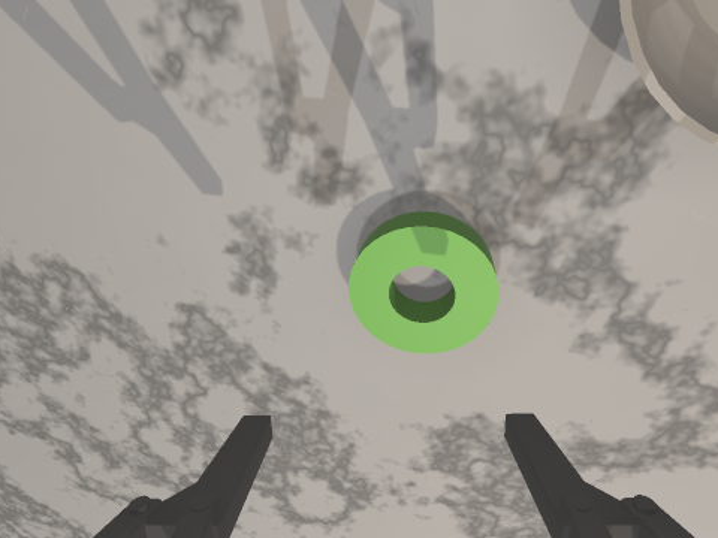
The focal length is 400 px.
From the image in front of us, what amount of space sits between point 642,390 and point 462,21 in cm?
21.1

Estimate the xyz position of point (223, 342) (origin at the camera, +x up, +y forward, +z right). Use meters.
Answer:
(-0.047, 0.257, -0.085)

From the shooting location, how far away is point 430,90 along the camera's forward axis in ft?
0.541

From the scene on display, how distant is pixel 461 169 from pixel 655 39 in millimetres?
79

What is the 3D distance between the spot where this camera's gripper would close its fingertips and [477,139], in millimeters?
122

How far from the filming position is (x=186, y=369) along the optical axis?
0.903 feet

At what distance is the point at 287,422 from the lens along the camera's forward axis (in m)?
0.282

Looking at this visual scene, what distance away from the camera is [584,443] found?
0.241 metres

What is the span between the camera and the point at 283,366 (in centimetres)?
25.7

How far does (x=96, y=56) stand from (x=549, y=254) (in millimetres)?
228

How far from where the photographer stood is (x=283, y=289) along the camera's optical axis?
228 mm

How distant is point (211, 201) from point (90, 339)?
0.494 ft

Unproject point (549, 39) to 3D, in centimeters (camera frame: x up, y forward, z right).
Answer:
(8.7, 14.9, 7.3)

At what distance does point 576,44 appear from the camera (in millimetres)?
148

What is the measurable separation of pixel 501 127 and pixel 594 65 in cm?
3.9

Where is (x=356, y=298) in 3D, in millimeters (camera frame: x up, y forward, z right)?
(-15, 198, -1)

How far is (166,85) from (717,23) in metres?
0.218

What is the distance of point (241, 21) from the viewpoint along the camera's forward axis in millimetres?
167

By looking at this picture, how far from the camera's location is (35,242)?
0.805 ft
